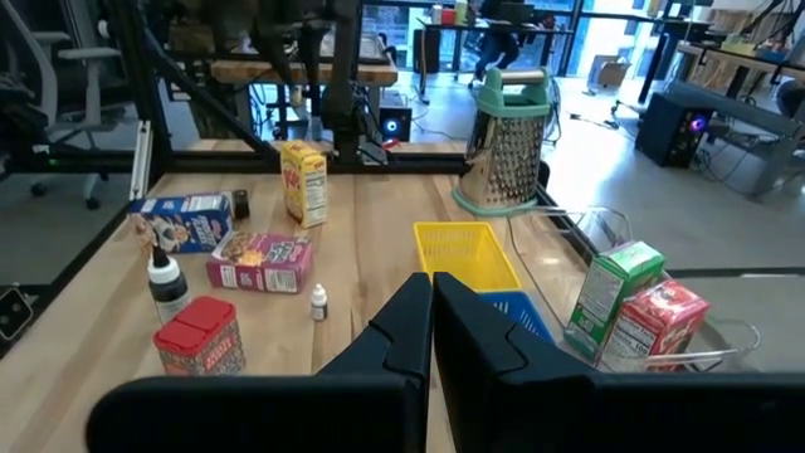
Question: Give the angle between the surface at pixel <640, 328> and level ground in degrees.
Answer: 84

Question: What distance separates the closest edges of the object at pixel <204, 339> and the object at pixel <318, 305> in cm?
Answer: 9

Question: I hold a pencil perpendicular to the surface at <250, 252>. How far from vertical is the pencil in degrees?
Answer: 2

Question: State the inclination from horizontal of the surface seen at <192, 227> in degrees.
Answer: 86

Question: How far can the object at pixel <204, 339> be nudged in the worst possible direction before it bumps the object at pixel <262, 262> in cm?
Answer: 11

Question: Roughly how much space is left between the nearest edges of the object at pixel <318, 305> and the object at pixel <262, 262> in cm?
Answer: 4

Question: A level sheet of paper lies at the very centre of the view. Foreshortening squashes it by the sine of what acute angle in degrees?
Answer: 32

